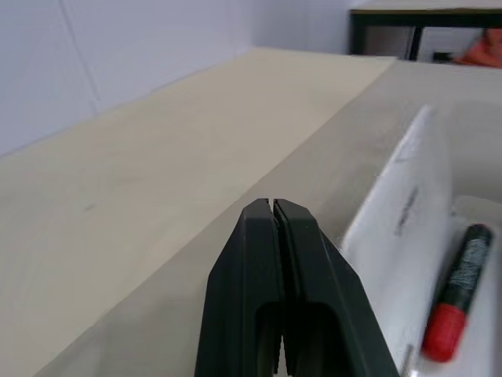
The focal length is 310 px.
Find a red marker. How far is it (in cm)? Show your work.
Pixel: (447, 323)
Edges: (445, 287), (472, 297)
Apparent span = sqrt((472 - 445)^2 + (297 - 287)^2) = 29 px
True span ≈ 1.7 cm
Distance from the camera = focal length * true span / apparent span = 310 * 1.7 / 29 = 18.2 cm
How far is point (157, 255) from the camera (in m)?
0.264
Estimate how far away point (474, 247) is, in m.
0.216
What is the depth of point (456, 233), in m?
0.243
